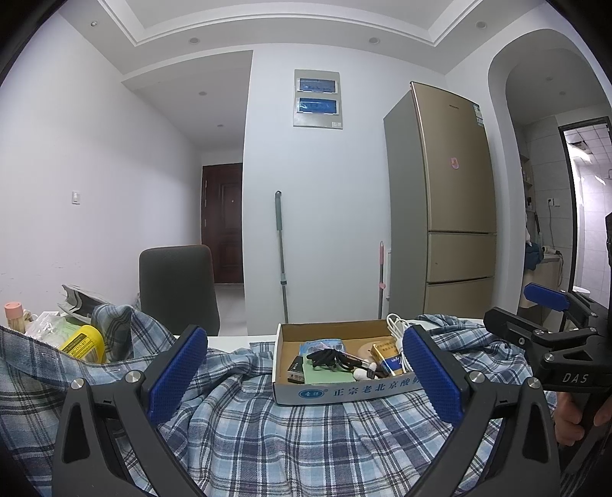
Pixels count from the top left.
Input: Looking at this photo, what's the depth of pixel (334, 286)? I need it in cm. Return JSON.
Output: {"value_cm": 150.1}
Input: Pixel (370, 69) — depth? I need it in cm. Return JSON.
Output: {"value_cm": 134.3}
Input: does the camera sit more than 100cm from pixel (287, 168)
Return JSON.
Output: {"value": true}
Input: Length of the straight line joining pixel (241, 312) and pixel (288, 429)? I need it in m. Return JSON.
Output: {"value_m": 2.725}
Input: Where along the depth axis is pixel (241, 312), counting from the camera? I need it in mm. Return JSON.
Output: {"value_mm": 2787}
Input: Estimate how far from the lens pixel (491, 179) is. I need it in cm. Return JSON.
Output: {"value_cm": 98.5}
